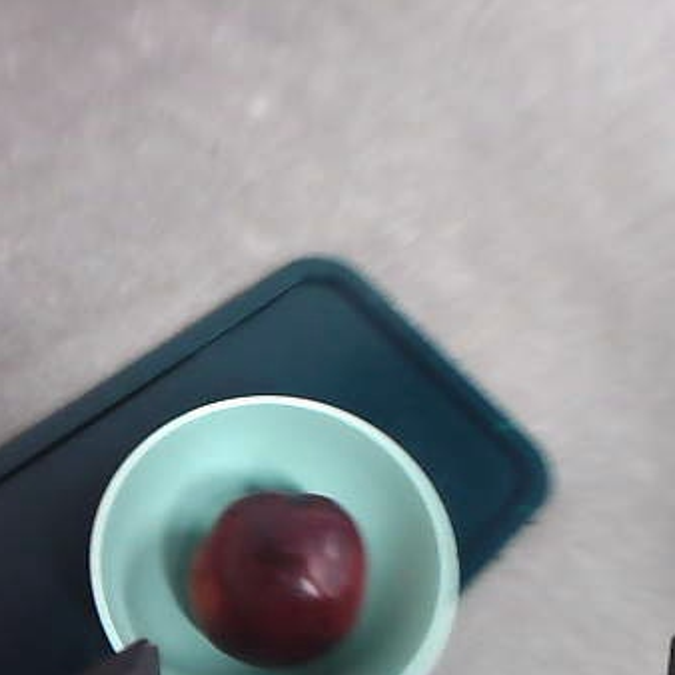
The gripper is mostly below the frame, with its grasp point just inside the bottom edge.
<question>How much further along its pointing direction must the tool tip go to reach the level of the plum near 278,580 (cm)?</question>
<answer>16.3 cm</answer>
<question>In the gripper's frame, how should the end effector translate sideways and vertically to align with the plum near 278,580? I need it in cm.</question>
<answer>left by 4.8 cm, down by 7.9 cm</answer>
